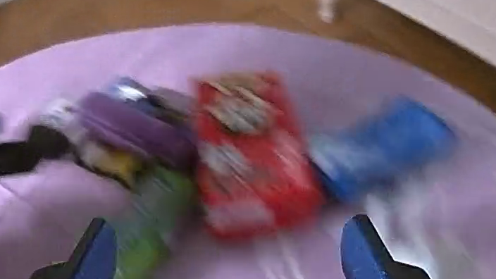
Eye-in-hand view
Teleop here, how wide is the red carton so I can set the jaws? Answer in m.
0.055 metres
